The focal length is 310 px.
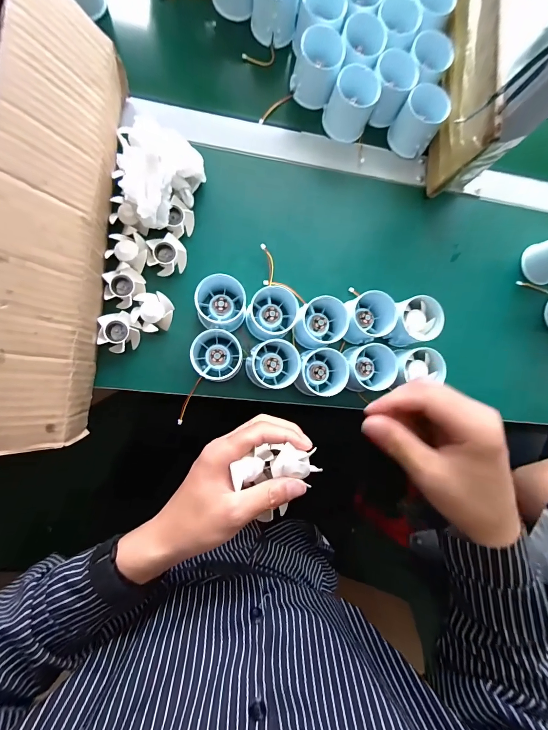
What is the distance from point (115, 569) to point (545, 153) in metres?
2.188

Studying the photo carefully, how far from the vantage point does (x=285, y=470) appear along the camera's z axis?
0.271 m

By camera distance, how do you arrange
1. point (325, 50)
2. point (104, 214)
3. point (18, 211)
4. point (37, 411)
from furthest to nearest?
point (325, 50), point (104, 214), point (37, 411), point (18, 211)

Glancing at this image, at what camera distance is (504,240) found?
0.431m

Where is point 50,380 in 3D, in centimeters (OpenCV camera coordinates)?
(-19.6, 1.4, 27.4)

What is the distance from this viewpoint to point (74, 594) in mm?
259

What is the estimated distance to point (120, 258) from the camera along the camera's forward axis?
1.101 ft

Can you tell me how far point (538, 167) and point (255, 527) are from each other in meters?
2.081

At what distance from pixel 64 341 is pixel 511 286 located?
22.18 inches

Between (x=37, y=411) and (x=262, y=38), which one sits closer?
(x=37, y=411)

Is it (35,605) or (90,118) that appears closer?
(35,605)

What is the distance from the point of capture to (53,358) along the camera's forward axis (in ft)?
0.901

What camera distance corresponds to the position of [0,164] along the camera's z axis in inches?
9.29

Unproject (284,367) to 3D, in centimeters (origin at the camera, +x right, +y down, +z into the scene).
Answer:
(1.3, 0.3, 37.5)

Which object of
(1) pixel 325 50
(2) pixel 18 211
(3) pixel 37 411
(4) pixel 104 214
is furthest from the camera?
(1) pixel 325 50

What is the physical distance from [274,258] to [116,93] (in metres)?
0.235

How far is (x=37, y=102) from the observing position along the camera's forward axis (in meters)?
0.255

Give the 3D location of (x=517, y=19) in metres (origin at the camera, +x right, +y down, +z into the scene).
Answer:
(0.440, -0.625, 0.566)

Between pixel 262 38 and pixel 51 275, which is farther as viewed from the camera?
pixel 262 38

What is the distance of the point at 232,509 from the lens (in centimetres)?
25.3

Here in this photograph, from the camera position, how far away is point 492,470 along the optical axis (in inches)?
8.59

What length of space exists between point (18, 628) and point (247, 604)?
0.259 meters

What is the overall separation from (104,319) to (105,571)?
0.236 meters
